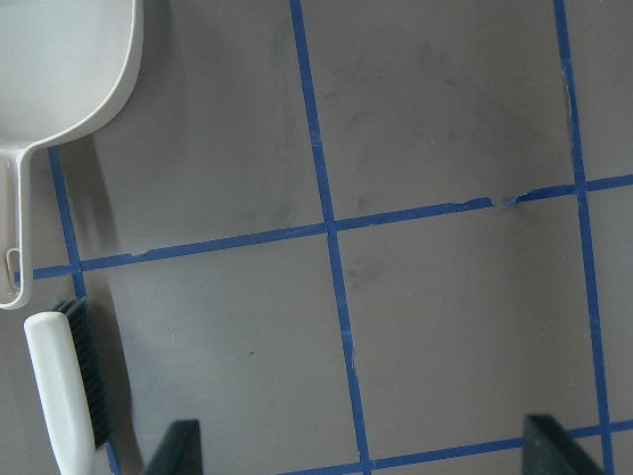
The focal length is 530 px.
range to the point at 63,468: 46 centimetres
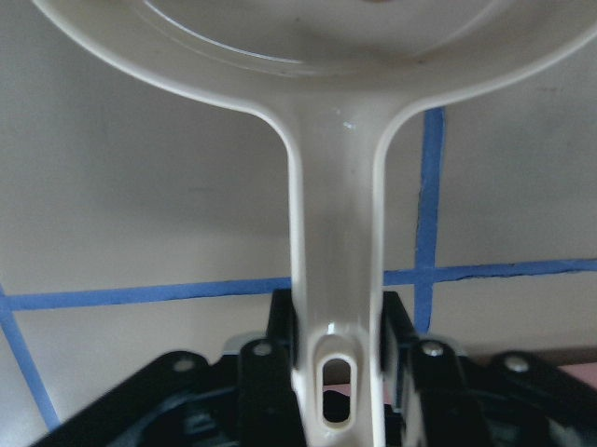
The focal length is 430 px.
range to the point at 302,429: 8 centimetres
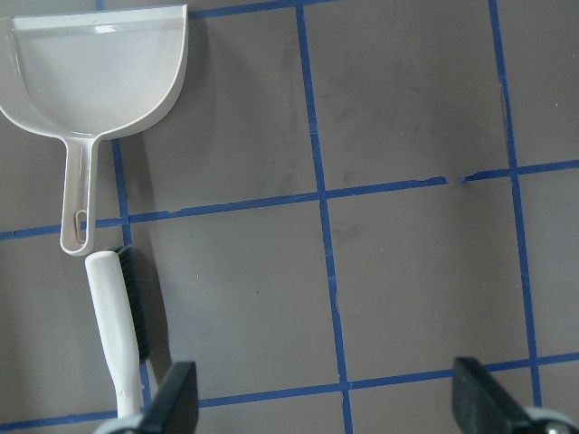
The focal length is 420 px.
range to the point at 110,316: 46 centimetres
